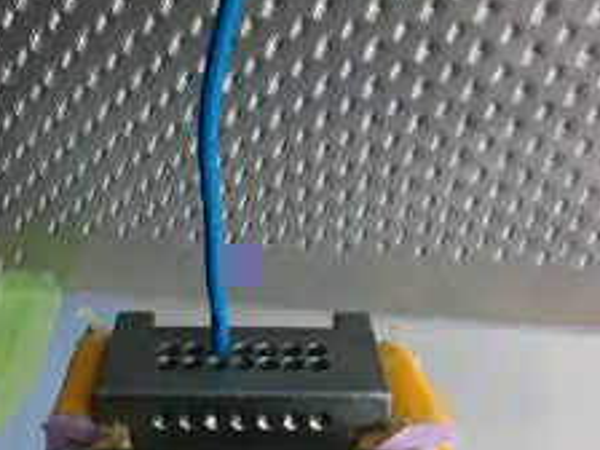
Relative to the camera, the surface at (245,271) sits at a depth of 46 centimeters.
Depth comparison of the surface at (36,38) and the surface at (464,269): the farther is the surface at (464,269).
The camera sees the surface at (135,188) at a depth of 41 centimeters.
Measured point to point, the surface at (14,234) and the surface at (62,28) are 16 centimeters apart.
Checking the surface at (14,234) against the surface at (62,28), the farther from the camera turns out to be the surface at (14,234).
